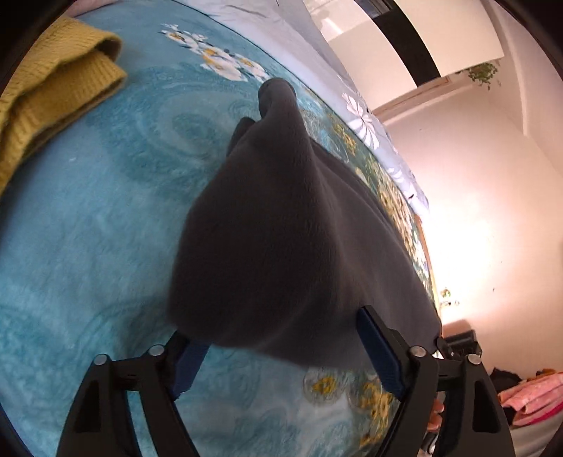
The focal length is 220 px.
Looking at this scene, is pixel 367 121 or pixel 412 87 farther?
pixel 412 87

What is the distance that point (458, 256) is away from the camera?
1547 millimetres

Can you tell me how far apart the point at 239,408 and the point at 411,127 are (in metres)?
3.493

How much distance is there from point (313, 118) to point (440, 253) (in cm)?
200.1

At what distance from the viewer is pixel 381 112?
2.773 m

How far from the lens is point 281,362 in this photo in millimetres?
134

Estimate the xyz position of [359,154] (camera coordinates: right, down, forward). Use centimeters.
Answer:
(19.4, -24.2, 50.2)

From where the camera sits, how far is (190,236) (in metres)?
0.092

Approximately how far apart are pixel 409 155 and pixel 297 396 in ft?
9.974

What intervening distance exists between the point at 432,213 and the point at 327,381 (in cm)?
234.7

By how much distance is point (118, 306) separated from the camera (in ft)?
0.257

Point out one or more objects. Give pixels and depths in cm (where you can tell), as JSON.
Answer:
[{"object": "folded mustard knit sweater", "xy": [53, 98]}, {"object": "dark grey fleece garment", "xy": [282, 229], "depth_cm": 10.2}, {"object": "teal floral blanket", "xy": [88, 229]}]

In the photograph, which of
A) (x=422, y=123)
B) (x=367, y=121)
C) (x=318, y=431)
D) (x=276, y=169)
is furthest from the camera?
(x=422, y=123)

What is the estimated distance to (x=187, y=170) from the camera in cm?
12.9

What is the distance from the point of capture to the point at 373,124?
660mm

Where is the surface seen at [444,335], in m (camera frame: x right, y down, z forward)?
(1.408, 0.778, 1.406)

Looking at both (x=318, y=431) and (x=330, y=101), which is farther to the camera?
(x=330, y=101)

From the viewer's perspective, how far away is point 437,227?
1802mm
